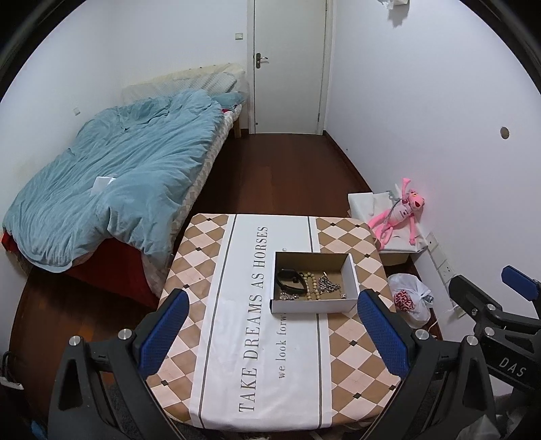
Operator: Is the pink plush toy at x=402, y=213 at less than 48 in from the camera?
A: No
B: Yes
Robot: B
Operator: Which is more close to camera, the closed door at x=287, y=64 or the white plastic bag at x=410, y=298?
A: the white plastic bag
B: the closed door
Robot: A
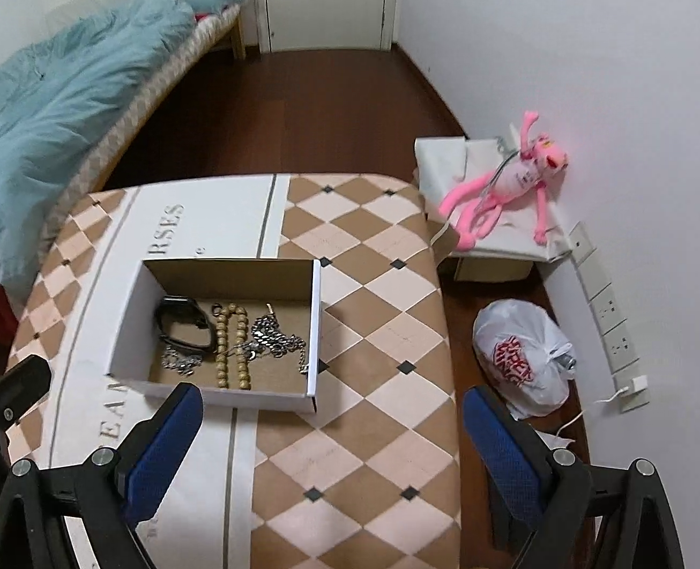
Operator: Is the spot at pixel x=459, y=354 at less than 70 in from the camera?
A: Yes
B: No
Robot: A
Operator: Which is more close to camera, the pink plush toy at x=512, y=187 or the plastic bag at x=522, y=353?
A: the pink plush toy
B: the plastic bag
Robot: B
